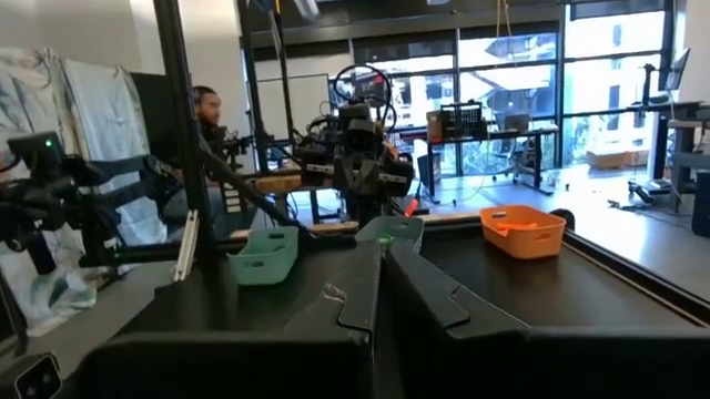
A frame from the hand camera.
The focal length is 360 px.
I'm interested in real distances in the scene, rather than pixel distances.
What distance is there between the point at (89, 264) and the point at (519, 171)?

The distance separating the point at (89, 264) and the point at (519, 171) is roughly 4.60 m.

The point at (516, 33) is how far from the camera?

From the lens, the point at (516, 33) is about 4.58 m away.

which one closer to camera, the point at (554, 164) or the point at (89, 264)?

Between the point at (554, 164) and the point at (89, 264), the one closer to the camera is the point at (89, 264).

How distant is the point at (589, 137) from the point at (619, 204)?

As the crow flies, the point at (619, 204) to the point at (589, 137) is 1.26 m.

